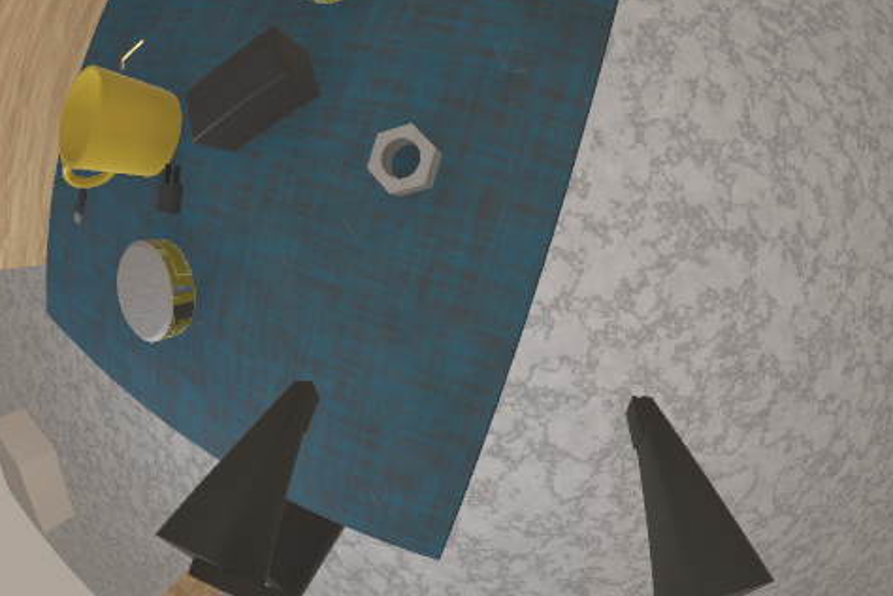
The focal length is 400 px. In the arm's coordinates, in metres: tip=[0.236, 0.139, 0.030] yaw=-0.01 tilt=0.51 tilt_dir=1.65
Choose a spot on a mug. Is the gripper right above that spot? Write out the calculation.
Mug: pixel (121, 127)
Spot straight below the gripper: (495, 319)
Error right in the picture ~ -0.278 m
Error up in the picture ~ 0.132 m
Picture right, in the arm's axes = (cos(yaw), sin(yaw)) = (cos(-0.01), sin(-0.01)) = (1.000, -0.010)
Picture up, in the arm's axes = (-sin(yaw), cos(yaw)) = (0.010, 1.000)
Move = error right * picture right + error up * picture up = -0.278 * (1.000, -0.010) + 0.132 * (0.010, 1.000) = (-0.277, 0.135) m
New position = tip + move = (0.236, 0.139) + (-0.277, 0.135) = (-0.041, 0.274) m
Distance to move = sqrt((-0.277)**2 + 0.135**2) = 0.308 m
Lined up (within 0.02 m)? 0.308 >= 0.02, so no
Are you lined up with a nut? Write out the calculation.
Nut: pixel (389, 151)
Spot straight below the gripper: (495, 319)
Error right in the picture ~ -0.069 m
Error up in the picture ~ 0.104 m
Picture right, in the arm's axes = (cos(yaw), sin(yaw)) = (cos(-0.01), sin(-0.01)) = (1.000, -0.010)
Picture up, in the arm's axes = (-sin(yaw), cos(yaw)) = (0.010, 1.000)
Move = error right * picture right + error up * picture up = -0.069 * (1.000, -0.010) + 0.104 * (0.010, 1.000) = (-0.068, 0.105) m
New position = tip + move = (0.236, 0.139) + (-0.068, 0.105) = (0.168, 0.244) m
Distance to move = sqrt((-0.068)**2 + 0.105**2) = 0.125 m
Lined up (within 0.02 m)? 0.125 >= 0.02, so no
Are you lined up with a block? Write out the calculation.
Block: pixel (251, 91)
Spot straight below the gripper: (495, 319)
Error right in the picture ~ -0.153 m
Error up in the picture ~ 0.142 m
Picture right, in the arm's axes = (cos(yaw), sin(yaw)) = (cos(-0.01), sin(-0.01)) = (1.000, -0.010)
Picture up, in the arm's axes = (-sin(yaw), cos(yaw)) = (0.010, 1.000)
Move = error right * picture right + error up * picture up = -0.153 * (1.000, -0.010) + 0.142 * (0.010, 1.000) = (-0.152, 0.144) m
New position = tip + move = (0.236, 0.139) + (-0.152, 0.144) = (0.084, 0.283) m
Distance to move = sqrt((-0.152)**2 + 0.144**2) = 0.209 m
Lined up (within 0.02 m)? 0.209 >= 0.02, so no
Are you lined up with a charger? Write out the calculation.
Charger: pixel (170, 193)
Spot straight below the gripper: (495, 319)
Error right in the picture ~ -0.266 m
Error up in the picture ~ 0.084 m
Picture right, in the arm's axes = (cos(yaw), sin(yaw)) = (cos(-0.01), sin(-0.01)) = (1.000, -0.010)
Picture up, in the arm's axes = (-sin(yaw), cos(yaw)) = (0.010, 1.000)
Move = error right * picture right + error up * picture up = -0.266 * (1.000, -0.010) + 0.084 * (0.010, 1.000) = (-0.265, 0.087) m
New position = tip + move = (0.236, 0.139) + (-0.265, 0.087) = (-0.029, 0.226) m
Distance to move = sqrt((-0.265)**2 + 0.087**2) = 0.279 m
Lined up (within 0.02 m)? 0.279 >= 0.02, so no
